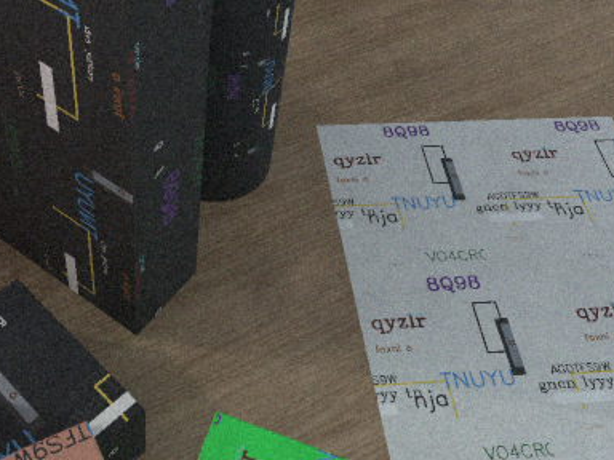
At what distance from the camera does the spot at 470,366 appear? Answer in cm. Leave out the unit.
50.8
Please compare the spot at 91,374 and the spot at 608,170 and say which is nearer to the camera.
spot at 91,374
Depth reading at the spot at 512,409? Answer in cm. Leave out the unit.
49.6
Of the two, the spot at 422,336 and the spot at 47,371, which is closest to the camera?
spot at 47,371
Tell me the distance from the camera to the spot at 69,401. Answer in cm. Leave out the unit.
41.1
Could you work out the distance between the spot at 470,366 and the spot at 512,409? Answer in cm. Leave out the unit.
3.0
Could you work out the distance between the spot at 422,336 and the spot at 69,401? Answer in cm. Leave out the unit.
20.3
